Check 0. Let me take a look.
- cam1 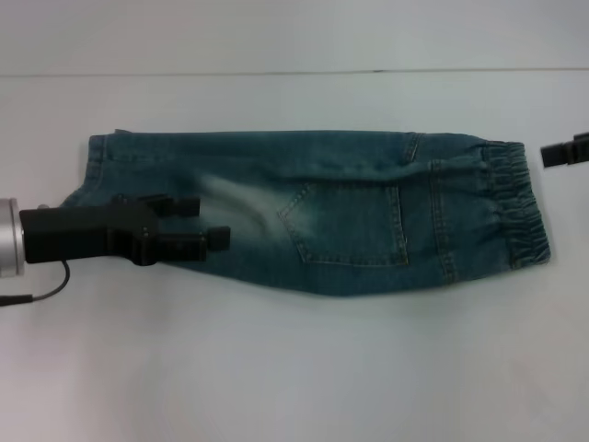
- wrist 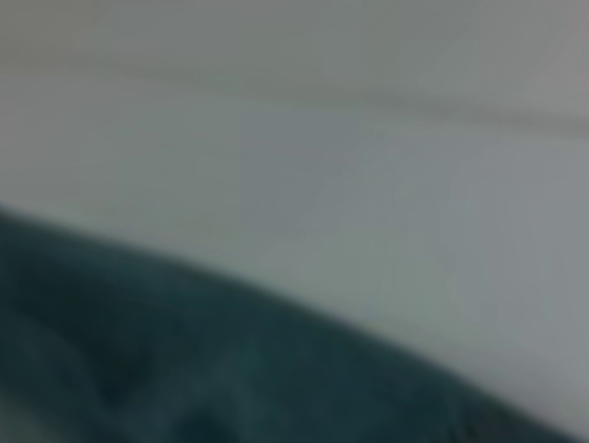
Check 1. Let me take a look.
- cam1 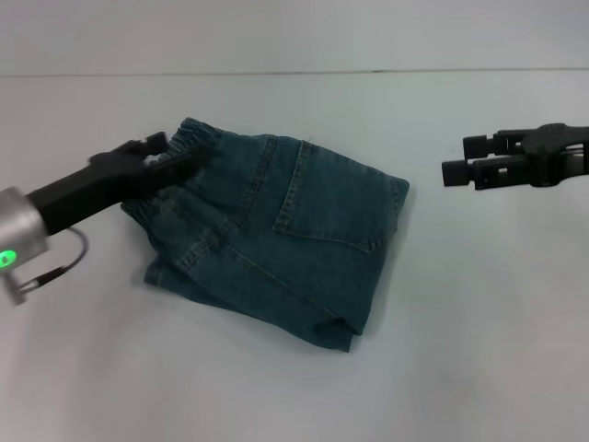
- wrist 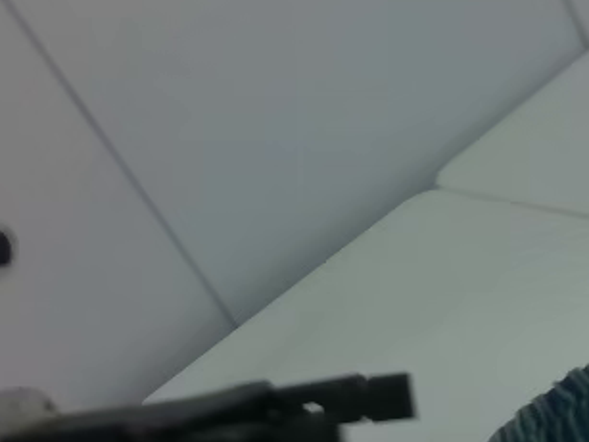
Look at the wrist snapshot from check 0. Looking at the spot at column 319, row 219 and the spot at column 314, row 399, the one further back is the spot at column 319, row 219.
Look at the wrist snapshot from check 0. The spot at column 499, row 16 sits 55.7 cm from the camera.
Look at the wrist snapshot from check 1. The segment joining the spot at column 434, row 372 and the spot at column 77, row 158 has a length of 32.4 cm.
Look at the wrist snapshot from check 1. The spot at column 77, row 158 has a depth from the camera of 85.9 cm.
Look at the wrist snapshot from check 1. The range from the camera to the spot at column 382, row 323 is 77.5 cm.
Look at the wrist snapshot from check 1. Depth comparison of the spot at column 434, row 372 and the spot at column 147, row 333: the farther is the spot at column 147, row 333.
